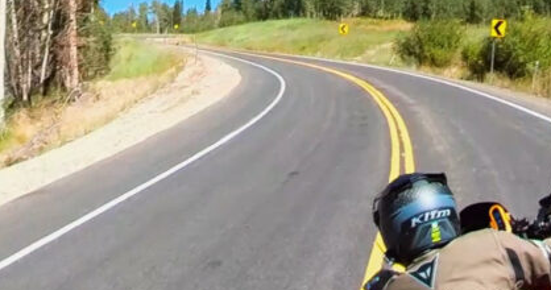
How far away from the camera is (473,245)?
7.07ft

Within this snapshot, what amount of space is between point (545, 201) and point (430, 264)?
4.35ft

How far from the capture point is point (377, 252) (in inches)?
234

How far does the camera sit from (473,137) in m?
11.9

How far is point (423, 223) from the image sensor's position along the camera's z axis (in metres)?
2.41

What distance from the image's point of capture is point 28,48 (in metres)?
39.7

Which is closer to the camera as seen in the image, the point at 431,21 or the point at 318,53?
the point at 431,21

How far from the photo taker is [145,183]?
404 inches

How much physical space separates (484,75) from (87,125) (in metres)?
18.7

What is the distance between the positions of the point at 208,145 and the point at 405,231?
37.8 ft

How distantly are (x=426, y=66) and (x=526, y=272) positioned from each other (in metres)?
37.7

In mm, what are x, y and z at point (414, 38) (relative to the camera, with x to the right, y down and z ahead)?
(9376, -7022, 40394)

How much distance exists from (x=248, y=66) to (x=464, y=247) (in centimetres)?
4178

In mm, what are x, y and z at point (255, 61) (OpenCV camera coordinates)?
(-1148, -6439, 49774)

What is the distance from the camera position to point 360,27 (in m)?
78.0

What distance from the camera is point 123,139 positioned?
1598cm

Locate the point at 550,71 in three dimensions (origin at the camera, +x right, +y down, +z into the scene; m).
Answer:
(13.00, -3.49, 27.53)

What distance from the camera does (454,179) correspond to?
8.44 metres

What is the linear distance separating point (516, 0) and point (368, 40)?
2613cm
